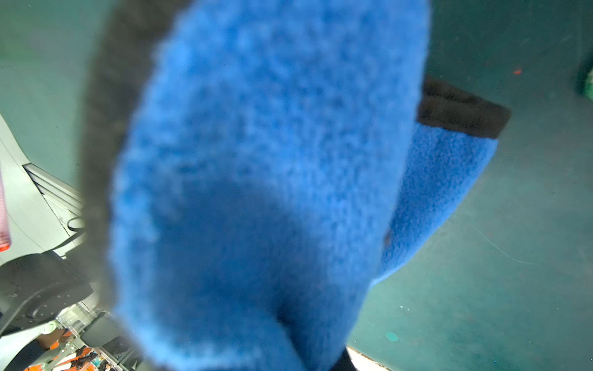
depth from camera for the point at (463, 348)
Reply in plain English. From the look of it, the point at (463, 348) is 0.167 metres from the camera.
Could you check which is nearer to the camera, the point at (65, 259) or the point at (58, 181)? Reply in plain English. In this photo, of the point at (65, 259) and the point at (58, 181), the one closer to the camera is the point at (65, 259).
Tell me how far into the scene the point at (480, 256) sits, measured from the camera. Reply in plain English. The point at (480, 256) sits 0.131 metres from the camera.
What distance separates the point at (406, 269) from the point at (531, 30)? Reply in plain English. The distance separating the point at (406, 269) and the point at (531, 30) is roughly 0.142 metres.
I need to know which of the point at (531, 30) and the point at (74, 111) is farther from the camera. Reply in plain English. Measured from the camera, the farther of the point at (531, 30) and the point at (74, 111) is the point at (74, 111).
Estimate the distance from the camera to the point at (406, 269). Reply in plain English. The camera depth at the point at (406, 269) is 0.159 metres.
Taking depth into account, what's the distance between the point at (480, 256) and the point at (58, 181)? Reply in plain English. The direct distance between the point at (480, 256) and the point at (58, 181) works out to 0.673 metres.
